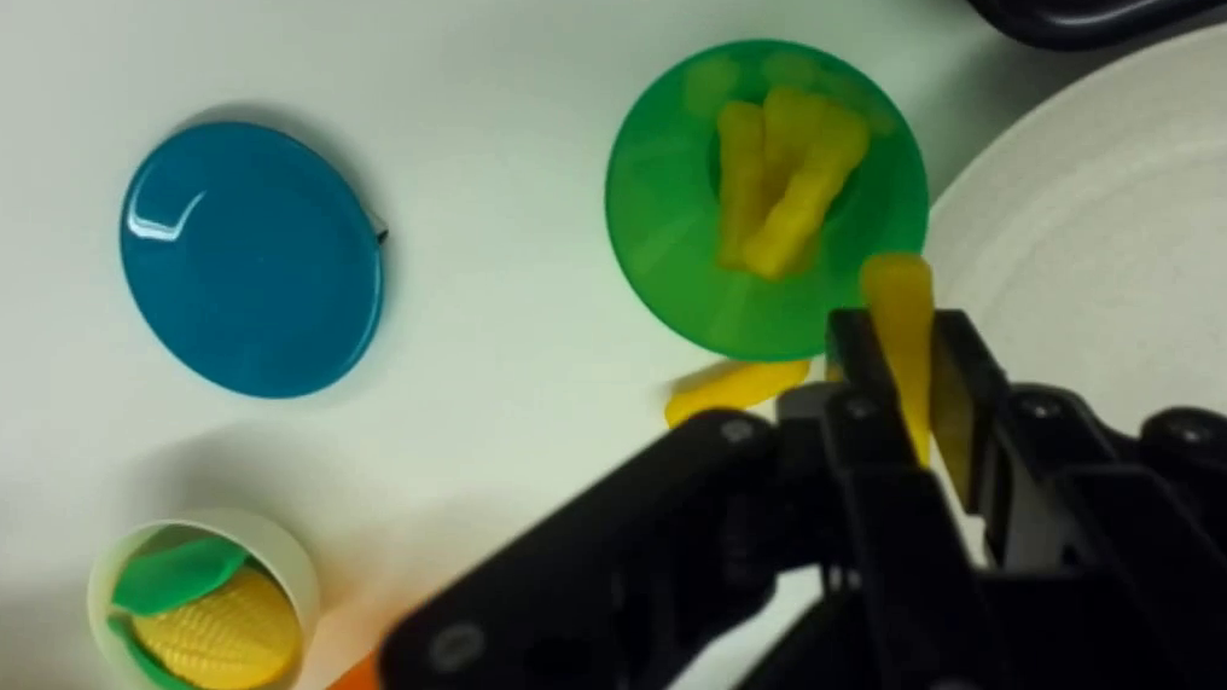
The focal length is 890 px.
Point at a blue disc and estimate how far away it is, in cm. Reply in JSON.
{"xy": [251, 262], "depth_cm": 31.4}
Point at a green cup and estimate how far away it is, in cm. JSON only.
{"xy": [745, 317], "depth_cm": 24.0}
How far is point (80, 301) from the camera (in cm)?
33.2
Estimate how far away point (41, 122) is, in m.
0.317
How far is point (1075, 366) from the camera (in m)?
0.289
